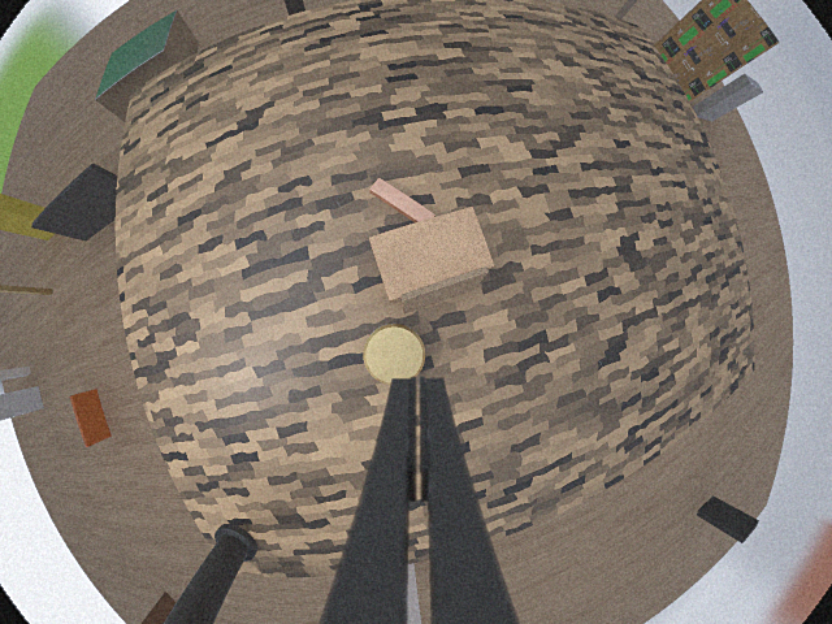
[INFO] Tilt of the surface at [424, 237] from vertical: 90 deg
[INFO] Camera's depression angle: 86 deg
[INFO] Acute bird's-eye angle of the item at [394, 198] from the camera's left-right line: 35 deg
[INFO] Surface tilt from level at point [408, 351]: 0 deg
